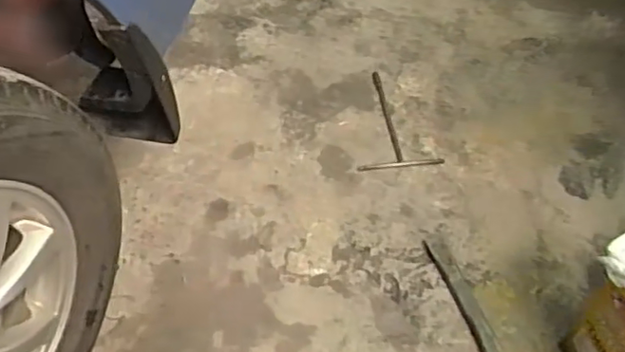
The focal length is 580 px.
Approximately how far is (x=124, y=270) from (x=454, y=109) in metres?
0.81

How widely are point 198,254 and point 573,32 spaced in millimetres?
1131

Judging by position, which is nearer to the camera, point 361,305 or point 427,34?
point 361,305

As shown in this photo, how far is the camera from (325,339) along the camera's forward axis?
3.332 feet

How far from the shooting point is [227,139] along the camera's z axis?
1.33m

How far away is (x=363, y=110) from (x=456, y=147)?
23.7 cm

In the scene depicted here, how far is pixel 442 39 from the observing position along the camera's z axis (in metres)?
1.53

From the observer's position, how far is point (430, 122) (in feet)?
4.57

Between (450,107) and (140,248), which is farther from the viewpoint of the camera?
(450,107)

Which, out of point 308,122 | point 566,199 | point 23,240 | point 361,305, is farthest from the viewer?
point 308,122

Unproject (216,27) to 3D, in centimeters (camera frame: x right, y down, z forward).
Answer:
(-27.0, -41.8, 162.7)

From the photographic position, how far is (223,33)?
1612 mm

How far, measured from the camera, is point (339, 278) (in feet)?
3.58

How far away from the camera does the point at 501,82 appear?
54.19 inches

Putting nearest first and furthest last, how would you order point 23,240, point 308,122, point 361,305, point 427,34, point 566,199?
point 23,240 < point 361,305 < point 566,199 < point 308,122 < point 427,34

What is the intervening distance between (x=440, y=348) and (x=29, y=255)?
2.134 feet

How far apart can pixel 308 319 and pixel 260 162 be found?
382mm

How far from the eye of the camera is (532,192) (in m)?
1.24

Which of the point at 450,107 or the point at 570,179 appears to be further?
the point at 450,107

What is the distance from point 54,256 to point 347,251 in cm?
52.3

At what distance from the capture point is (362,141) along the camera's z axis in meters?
1.31

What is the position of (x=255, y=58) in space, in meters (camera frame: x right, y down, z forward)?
(-0.152, -0.314, 1.539)

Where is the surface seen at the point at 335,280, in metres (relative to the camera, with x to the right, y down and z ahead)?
(0.044, 0.192, 1.089)
